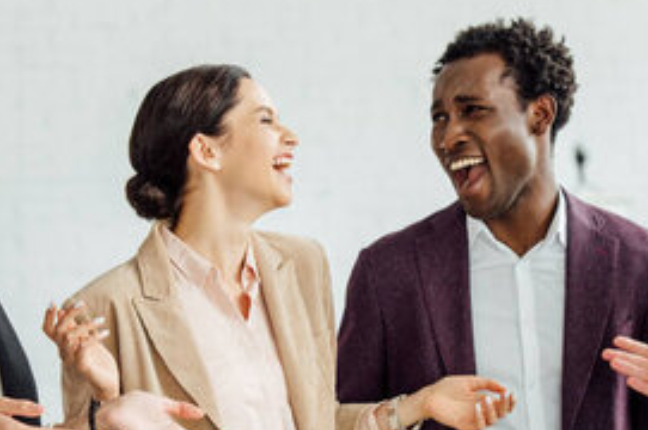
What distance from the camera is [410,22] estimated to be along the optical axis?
28.5 ft

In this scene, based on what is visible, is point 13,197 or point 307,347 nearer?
point 307,347

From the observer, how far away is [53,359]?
28.0ft

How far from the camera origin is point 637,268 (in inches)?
92.0

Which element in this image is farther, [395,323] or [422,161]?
[422,161]

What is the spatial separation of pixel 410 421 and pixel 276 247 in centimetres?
33

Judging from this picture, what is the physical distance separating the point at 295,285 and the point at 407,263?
21cm

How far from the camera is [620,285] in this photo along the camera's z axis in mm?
2313

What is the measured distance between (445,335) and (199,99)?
1.68ft

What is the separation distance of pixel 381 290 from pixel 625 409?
0.41m

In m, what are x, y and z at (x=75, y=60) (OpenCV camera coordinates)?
(-1.34, -0.83, 8.50)

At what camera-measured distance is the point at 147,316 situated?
84.2 inches

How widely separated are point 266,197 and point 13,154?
21.0 ft

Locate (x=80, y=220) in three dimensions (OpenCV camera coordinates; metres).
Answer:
(-1.32, 0.03, 8.47)

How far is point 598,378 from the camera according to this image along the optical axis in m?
2.29

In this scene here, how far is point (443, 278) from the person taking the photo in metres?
2.36

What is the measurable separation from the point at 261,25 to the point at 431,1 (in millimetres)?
950

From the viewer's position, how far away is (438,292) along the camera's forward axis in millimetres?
2356

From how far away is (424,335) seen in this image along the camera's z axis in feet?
7.70

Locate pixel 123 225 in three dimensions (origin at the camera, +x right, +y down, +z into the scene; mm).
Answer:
(-1088, 59, 8469)

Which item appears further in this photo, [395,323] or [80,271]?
[80,271]
